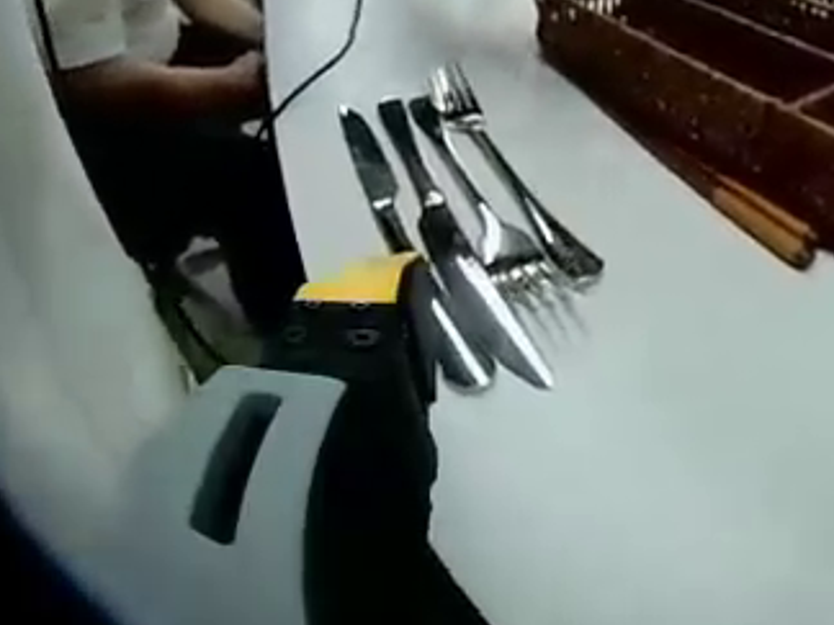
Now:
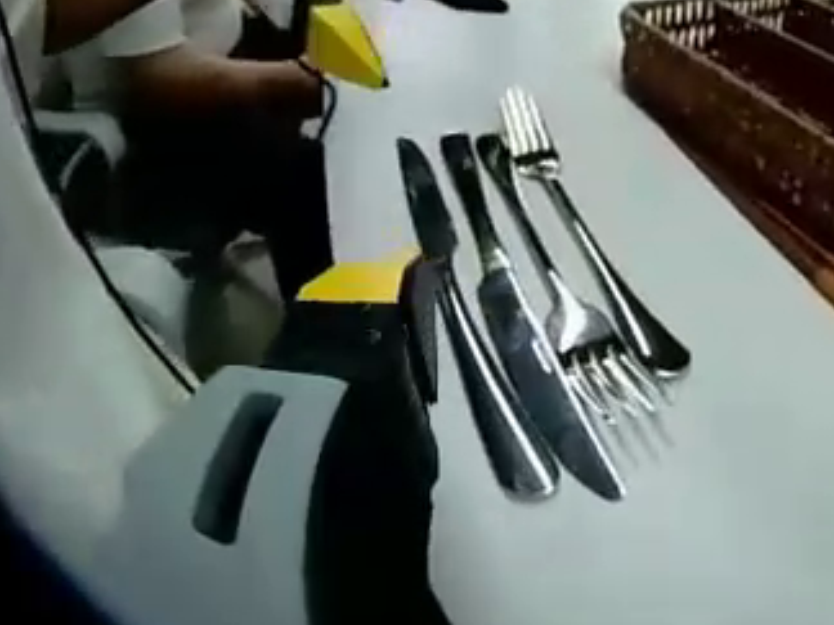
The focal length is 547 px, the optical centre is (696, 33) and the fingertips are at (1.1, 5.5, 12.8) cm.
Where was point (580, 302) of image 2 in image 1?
[504, 225]
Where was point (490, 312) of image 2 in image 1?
[430, 240]
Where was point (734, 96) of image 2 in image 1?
[636, 48]
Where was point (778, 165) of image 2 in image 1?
[677, 107]
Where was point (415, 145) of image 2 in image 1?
[356, 114]
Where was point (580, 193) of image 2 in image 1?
[503, 141]
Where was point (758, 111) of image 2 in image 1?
[656, 60]
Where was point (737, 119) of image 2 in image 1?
[640, 70]
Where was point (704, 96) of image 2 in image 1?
[610, 52]
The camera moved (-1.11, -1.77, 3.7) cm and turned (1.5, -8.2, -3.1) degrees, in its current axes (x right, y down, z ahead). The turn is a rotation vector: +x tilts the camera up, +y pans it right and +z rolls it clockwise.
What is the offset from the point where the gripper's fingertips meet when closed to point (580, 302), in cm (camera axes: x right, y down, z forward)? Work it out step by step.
In image 1: (504, 225)
Lens distortion: too large to triangulate
Depth: about 19.3 cm
Right of the camera: about -4.6 cm
Down from the camera: about 10.6 cm
Offset = (right, down, depth) - fingertips = (-4.6, 10.6, 19.3) - (1.1, 5.5, 12.8) = (-5.7, 5.1, 6.5) cm
Between the fingers? no
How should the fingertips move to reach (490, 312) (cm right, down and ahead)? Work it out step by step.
In image 1: (430, 240)
Lens distortion: too large to triangulate
Depth: about 18.0 cm
Right of the camera: about -8.0 cm
Down from the camera: about 10.8 cm
Offset = (right, down, depth) - fingertips = (-8.0, 10.8, 18.0) - (1.1, 5.5, 12.8) = (-9.1, 5.3, 5.2) cm
Between the fingers? no
